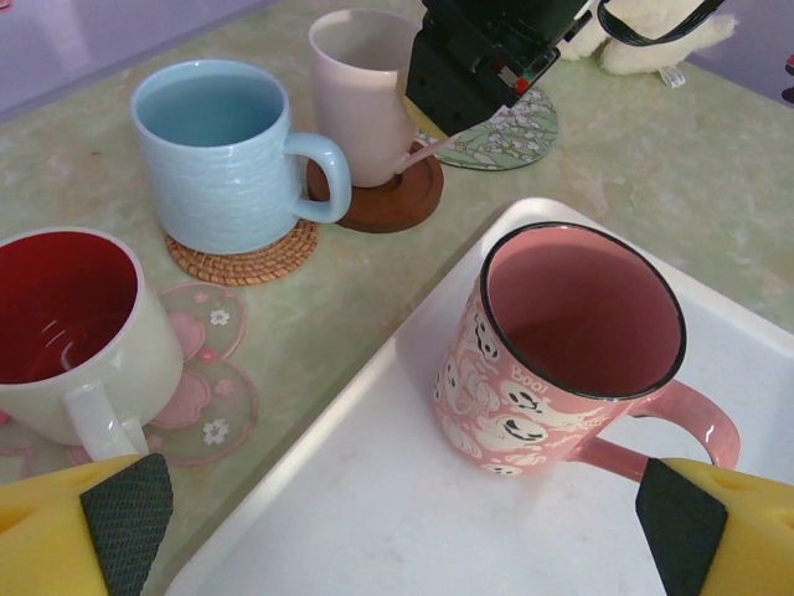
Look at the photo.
(1) Is the blue mug seen at x=221, y=148's center x pixel coordinate greater than the glossy pink ghost-printed mug seen at x=568, y=344's?
Solution: no
(2) Keeping the blue mug seen at x=221, y=148 visible while masking the glossy pink ghost-printed mug seen at x=568, y=344, from which side of the image should a card slide in: left or right?
Solution: right
